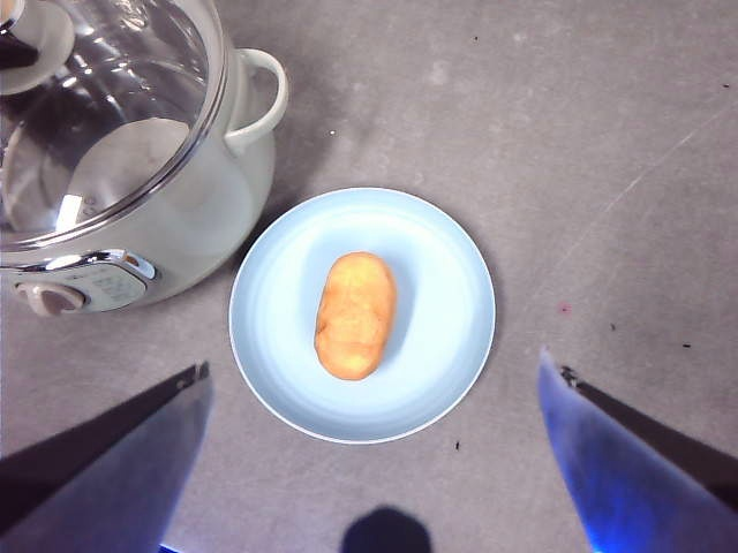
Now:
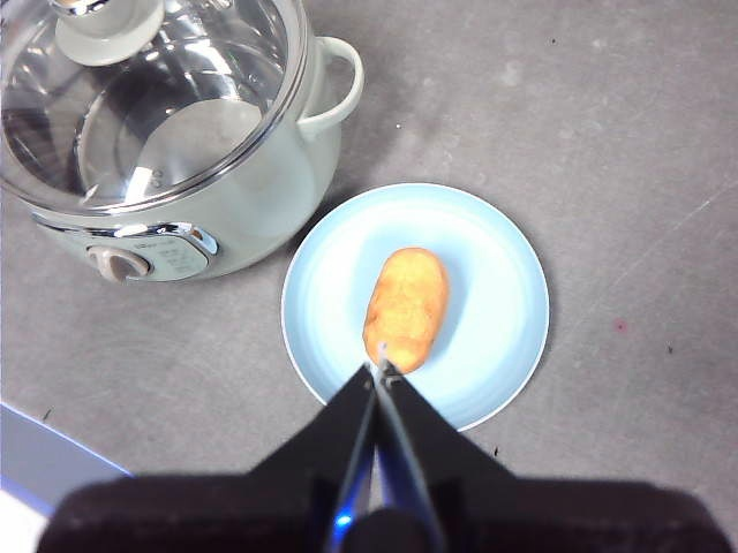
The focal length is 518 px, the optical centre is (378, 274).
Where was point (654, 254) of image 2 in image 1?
[589, 236]
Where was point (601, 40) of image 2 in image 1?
[521, 34]
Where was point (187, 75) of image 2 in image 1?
[110, 98]
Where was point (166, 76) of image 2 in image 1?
[88, 101]
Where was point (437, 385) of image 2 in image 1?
[394, 385]
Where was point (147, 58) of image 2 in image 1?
[64, 84]
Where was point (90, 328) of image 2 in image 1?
[31, 368]
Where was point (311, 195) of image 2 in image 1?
[250, 209]
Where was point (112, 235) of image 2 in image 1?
[43, 269]
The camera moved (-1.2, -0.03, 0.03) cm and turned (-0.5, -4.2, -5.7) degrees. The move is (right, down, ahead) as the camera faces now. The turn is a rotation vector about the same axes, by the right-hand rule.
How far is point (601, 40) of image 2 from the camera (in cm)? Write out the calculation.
In image 1: (521, 34)
Lens distortion: small
Without the rotation = (521, 34) rotated by (0.5, 4.2, 5.7) degrees = (588, 40)
Shift in x = 588 - 601 = -13 px
Pixels from centre = 588 - 378 = 210 px
Depth = (focal length * move right - pixels from centre * move ahead) / shift = (518 * (-1.2) - 210 * 0.03) / (-13) = (-621.6 - 6.3) / (-13) = -627.9 / (-13) = 48.3 cm
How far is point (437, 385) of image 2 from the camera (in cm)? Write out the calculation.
In image 1: (394, 385)
Lens distortion: small
Without the rotation = (394, 385) rotated by (0.5, 4.2, 5.7) degrees = (421, 384)
Shift in x = 421 - 437 = -16 px
Pixels from centre = 421 - 378 = 43 px
Depth = (focal length * move right - pixels from centre * move ahead) / shift = (518 * (-1.2) - 43 * 0.03) / (-16) = (-621.6 - 1.29) / (-16) = -622.89 / (-16) = 38.9 cm
